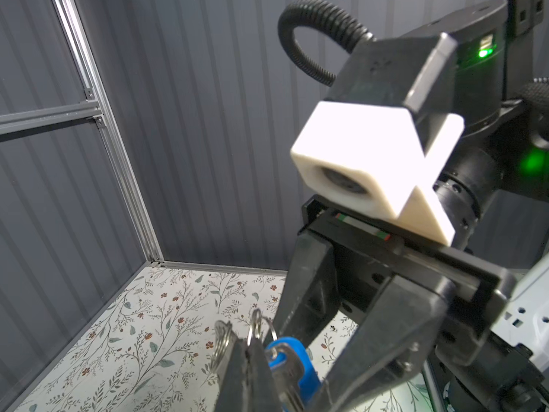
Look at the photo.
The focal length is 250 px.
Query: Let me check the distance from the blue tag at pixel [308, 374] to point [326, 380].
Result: 0.7cm
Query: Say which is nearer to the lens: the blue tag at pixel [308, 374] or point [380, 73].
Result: Point [380, 73]
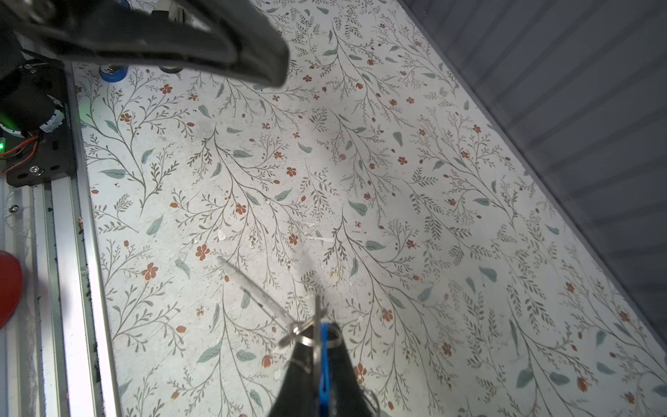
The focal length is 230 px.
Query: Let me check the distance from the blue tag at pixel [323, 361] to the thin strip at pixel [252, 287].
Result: 26.1cm
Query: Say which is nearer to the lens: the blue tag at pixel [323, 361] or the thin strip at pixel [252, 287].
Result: The blue tag
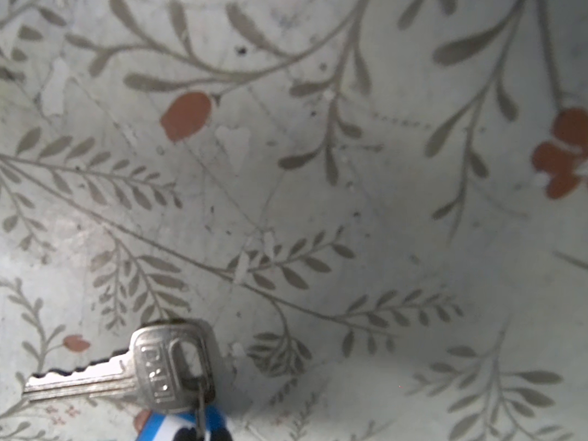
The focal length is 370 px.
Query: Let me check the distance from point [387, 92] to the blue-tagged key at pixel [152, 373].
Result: 8.2cm
